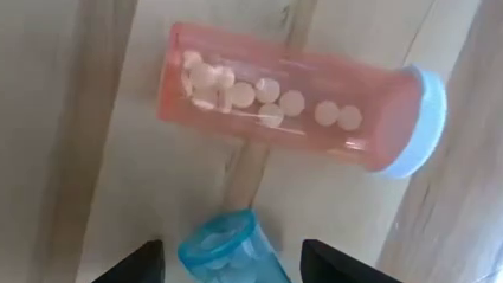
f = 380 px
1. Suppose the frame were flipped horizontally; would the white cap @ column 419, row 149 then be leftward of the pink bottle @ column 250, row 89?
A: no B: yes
B
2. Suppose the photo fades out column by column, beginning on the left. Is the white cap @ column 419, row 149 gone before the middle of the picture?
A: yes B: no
B
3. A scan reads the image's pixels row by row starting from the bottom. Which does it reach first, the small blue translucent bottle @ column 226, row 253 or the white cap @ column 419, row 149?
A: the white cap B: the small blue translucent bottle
B
